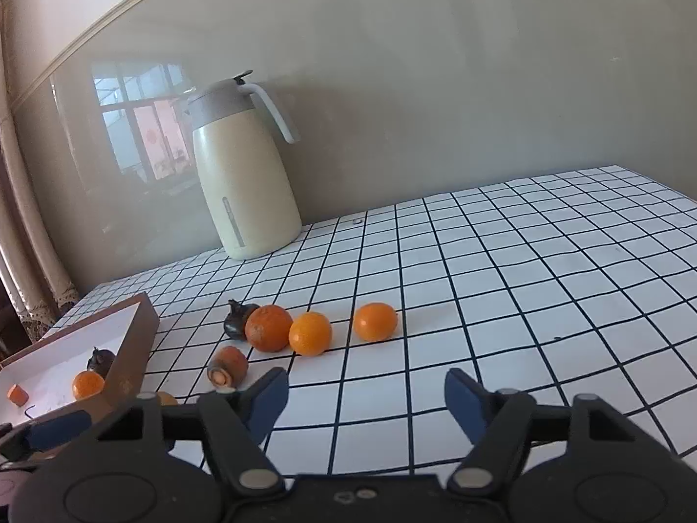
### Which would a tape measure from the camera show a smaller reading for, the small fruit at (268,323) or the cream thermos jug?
the small fruit

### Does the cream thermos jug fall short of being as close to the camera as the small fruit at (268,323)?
yes

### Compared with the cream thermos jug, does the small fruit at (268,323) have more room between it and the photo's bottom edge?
no

